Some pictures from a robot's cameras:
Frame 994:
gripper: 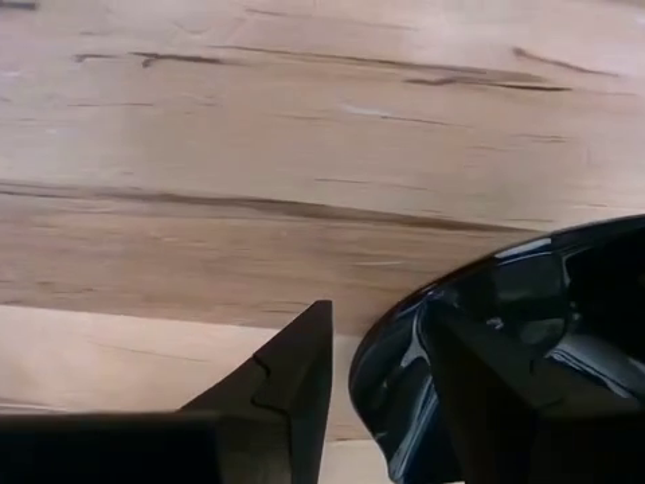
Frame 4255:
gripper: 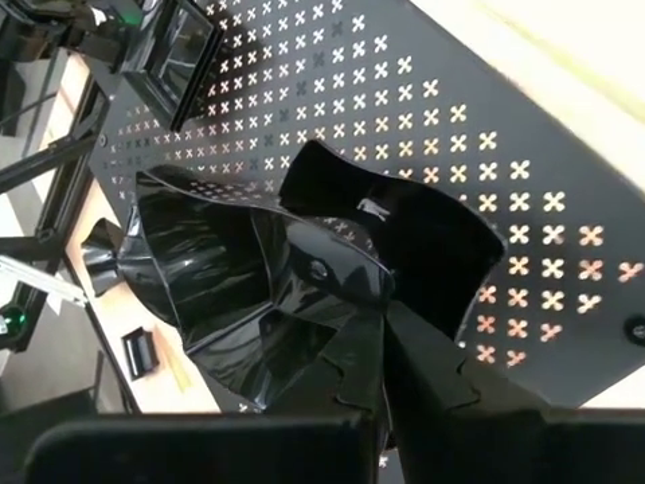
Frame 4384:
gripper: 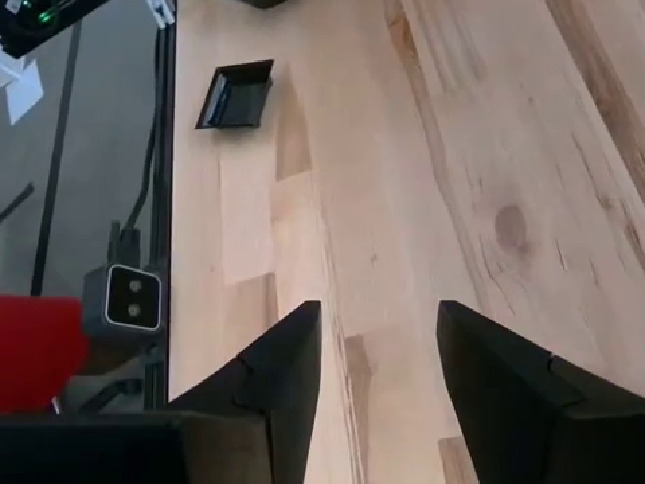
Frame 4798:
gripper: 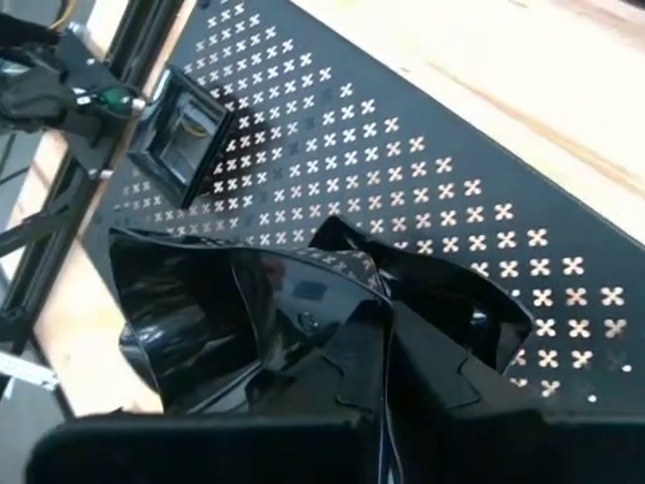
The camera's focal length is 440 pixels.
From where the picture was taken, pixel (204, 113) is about 24.9 cm away.
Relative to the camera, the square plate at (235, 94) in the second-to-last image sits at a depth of 37.2 cm.
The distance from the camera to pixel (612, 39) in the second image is 25.2 cm.
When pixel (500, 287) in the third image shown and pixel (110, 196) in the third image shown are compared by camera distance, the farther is pixel (110, 196) in the third image shown.
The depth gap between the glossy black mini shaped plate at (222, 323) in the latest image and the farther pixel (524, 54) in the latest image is 16.5 cm.
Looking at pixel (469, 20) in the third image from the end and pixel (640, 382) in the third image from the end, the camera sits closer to pixel (640, 382) in the third image from the end.
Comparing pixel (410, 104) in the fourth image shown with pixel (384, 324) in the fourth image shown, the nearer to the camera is pixel (384, 324) in the fourth image shown.
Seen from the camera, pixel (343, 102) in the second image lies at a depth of 19.5 cm.
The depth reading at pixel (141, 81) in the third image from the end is 26.6 cm.
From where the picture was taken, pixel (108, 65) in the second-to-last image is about 216.0 cm away.
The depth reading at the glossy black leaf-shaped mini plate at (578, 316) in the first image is 12.4 cm.
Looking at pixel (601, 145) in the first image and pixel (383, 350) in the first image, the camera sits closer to pixel (601, 145) in the first image.
